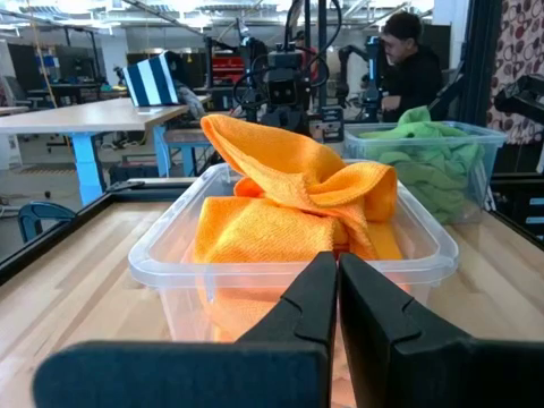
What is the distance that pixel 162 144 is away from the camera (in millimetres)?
1824

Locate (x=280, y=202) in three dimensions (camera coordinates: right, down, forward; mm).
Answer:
(6, -1, 240)

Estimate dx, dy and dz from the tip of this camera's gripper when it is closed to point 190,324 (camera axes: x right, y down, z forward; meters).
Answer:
(-0.067, 0.051, 0.111)

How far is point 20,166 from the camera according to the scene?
473.7 cm

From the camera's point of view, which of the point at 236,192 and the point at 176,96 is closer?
the point at 236,192

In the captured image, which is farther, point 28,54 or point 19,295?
point 28,54

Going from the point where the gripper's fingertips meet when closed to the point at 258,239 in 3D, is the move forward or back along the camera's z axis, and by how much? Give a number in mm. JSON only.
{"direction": "forward", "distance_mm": 123}

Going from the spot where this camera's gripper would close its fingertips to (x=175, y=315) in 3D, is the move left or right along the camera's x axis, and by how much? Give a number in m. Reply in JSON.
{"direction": "left", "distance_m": 0.075}

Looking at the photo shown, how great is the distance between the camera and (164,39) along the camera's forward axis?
4660mm

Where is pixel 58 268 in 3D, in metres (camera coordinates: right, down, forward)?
(-0.288, 0.087, 0.524)

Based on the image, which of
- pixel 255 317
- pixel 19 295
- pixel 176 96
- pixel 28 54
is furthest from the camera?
pixel 28 54

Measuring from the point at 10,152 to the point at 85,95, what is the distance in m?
1.06

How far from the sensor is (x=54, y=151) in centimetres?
503.9

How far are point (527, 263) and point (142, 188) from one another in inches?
28.75

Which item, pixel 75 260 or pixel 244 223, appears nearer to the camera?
pixel 244 223

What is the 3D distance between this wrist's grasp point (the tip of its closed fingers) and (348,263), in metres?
0.02

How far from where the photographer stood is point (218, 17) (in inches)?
173.72

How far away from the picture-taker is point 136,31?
4641 millimetres

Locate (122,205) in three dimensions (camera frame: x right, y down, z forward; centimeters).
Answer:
(-29.6, 0.4, 76.5)

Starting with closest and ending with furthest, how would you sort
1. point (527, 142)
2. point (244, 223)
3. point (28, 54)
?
1. point (244, 223)
2. point (527, 142)
3. point (28, 54)

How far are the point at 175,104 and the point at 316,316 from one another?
7.215ft

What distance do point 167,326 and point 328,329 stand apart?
0.36m

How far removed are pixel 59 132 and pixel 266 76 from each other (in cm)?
116.7

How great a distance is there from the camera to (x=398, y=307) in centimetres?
6.8

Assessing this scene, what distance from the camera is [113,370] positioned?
0.118 feet

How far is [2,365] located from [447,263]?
1.278 ft

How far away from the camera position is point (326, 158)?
312 millimetres
